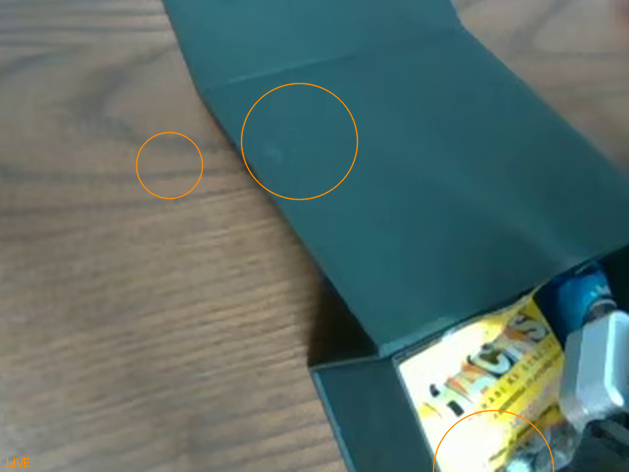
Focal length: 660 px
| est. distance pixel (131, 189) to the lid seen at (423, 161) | 0.157 m |
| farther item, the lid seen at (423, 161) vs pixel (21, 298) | the lid seen at (423, 161) |
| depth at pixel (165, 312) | 0.328 m |
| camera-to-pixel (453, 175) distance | 0.356 m |
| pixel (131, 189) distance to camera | 0.336 m |
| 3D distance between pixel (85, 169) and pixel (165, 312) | 0.084 m |
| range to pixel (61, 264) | 0.313 m |
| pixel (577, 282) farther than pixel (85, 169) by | 0.056 m |
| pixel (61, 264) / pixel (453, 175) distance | 0.208 m |
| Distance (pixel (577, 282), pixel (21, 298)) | 0.301 m |
